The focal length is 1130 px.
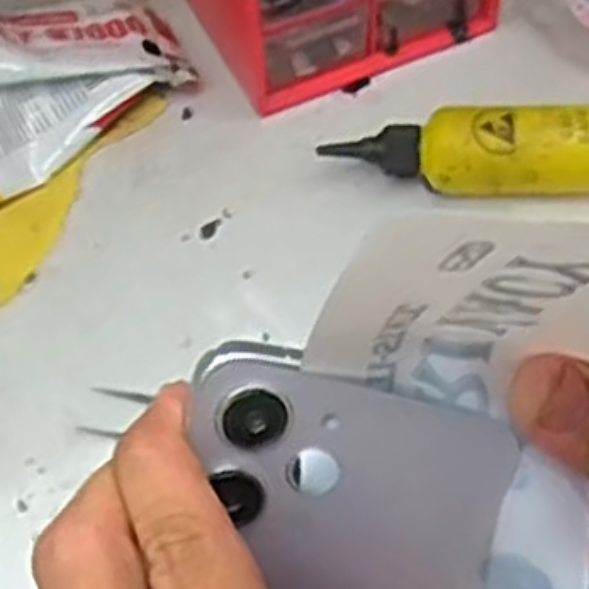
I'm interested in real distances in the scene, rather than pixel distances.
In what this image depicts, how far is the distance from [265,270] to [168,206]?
2.19 inches

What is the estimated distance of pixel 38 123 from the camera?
18.96 inches

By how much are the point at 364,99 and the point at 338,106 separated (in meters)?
0.012

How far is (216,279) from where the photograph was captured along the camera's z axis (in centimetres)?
45.1

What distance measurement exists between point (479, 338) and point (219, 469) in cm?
6.5

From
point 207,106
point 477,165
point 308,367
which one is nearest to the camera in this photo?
point 308,367

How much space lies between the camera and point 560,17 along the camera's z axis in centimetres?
49.6

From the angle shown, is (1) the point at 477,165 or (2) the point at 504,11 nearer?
(1) the point at 477,165

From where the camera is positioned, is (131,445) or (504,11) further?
(504,11)

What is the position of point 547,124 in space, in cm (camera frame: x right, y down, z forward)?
(9.9, -6.7, 43.7)

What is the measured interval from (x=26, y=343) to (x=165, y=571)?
22.1 centimetres

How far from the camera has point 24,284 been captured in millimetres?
456

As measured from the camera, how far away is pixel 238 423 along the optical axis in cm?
25.2

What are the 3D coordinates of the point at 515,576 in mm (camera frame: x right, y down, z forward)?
(53, 67, 274)

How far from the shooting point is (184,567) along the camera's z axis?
23.5cm

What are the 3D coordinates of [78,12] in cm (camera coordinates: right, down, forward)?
(-9.6, -12.6, 50.0)

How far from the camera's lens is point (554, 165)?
1.446ft

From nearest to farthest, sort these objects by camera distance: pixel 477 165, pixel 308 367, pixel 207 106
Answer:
pixel 308 367
pixel 477 165
pixel 207 106

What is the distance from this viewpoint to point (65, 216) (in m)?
0.476

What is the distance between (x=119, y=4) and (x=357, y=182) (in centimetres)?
14.3

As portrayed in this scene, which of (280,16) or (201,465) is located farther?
(280,16)

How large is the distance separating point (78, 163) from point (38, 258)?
0.051m

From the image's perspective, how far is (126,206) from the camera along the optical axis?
1.565ft
